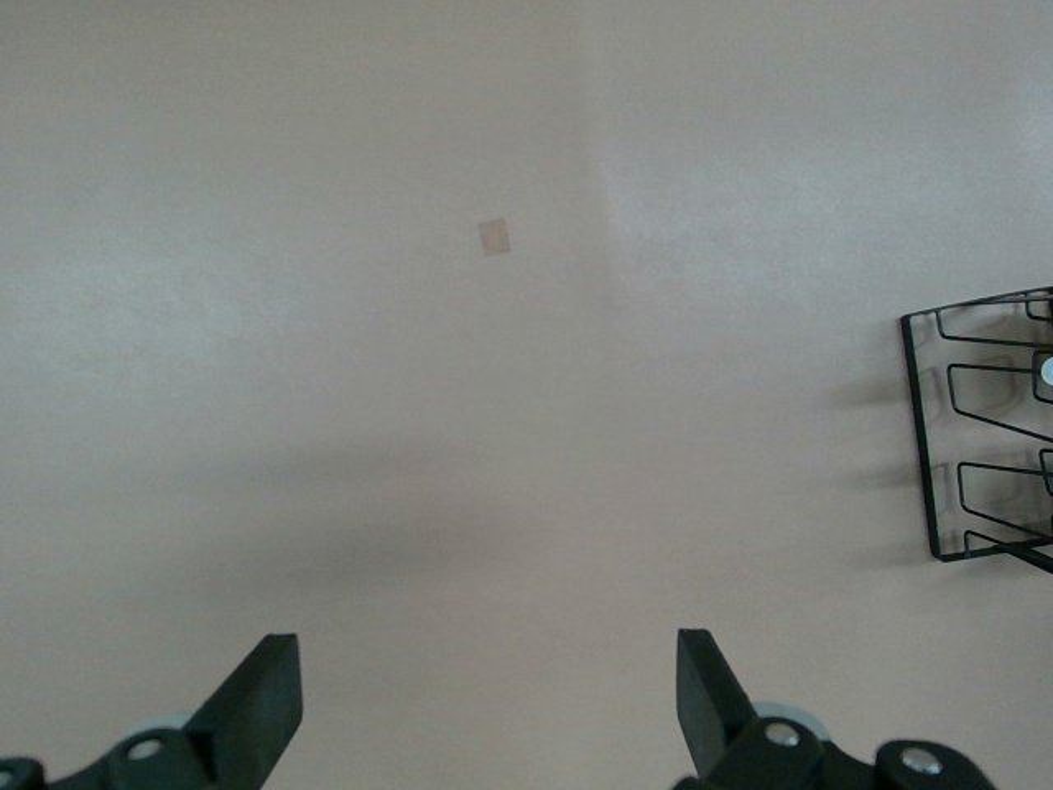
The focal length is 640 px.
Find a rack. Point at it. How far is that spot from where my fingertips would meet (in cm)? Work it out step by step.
Where the fingertips would meet: pixel (491, 643), depth ≈ 16.4 cm
Rack: pixel (981, 353), depth ≈ 55.3 cm
Forward = object depth - fingertip depth = 55.3 - 16.4 = 38.9 cm
Right of the fingertips ≈ 40.4 cm
Down from the fingertips ≈ -10.5 cm
Straight-line distance = sqrt(forward^2 + right^2 + down^2) = sqrt(38.9^2 + 40.4^2 + (-10.5)^2) = 57.1 cm
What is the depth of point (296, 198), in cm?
55.6
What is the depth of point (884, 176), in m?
0.54
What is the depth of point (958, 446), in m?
0.56
